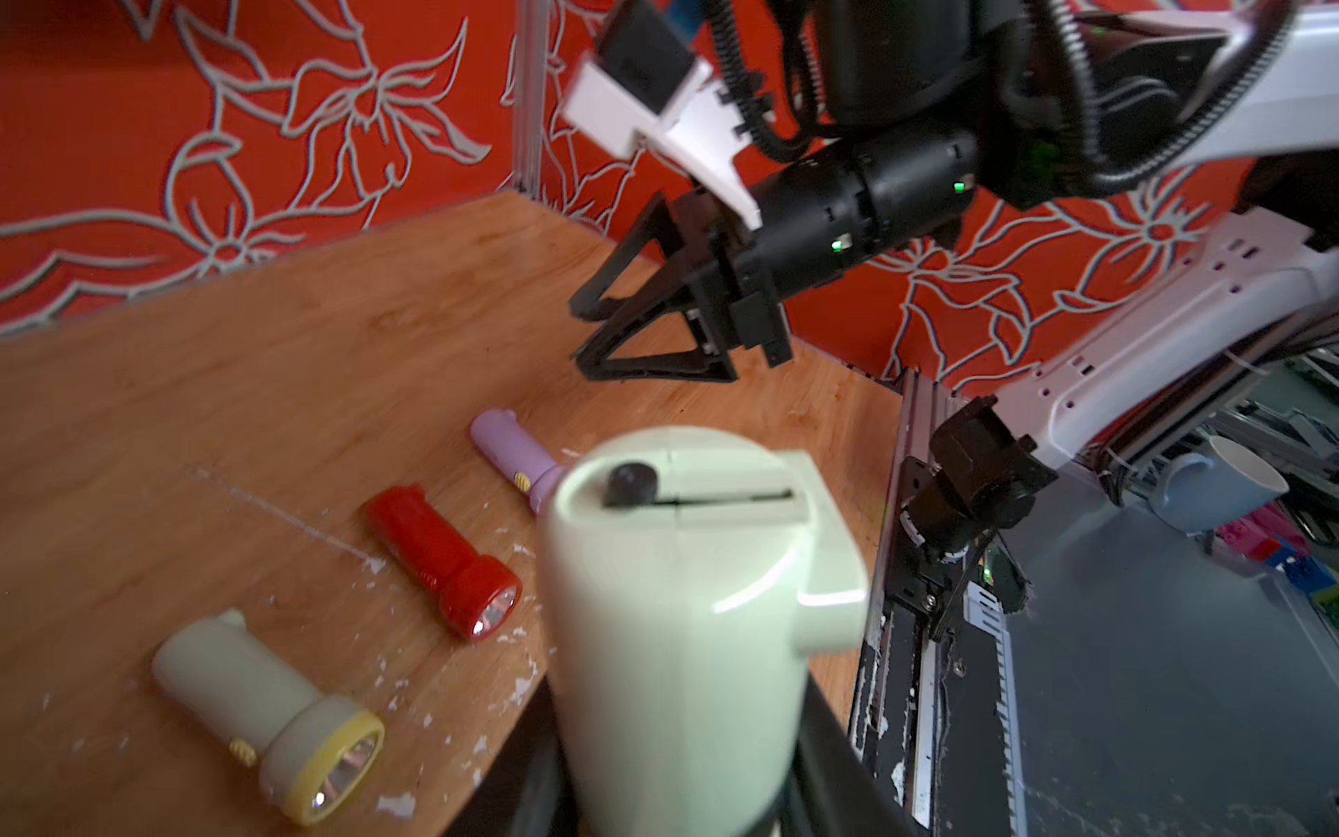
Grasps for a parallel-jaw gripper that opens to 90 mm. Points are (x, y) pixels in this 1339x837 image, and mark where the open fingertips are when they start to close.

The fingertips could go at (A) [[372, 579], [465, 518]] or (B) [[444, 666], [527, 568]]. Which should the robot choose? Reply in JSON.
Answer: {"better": "A", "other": "off_balance"}

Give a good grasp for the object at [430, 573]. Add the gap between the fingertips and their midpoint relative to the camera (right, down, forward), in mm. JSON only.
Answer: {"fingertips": [[400, 594], [472, 538]], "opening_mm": 57, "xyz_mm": [-172, 108, 336]}

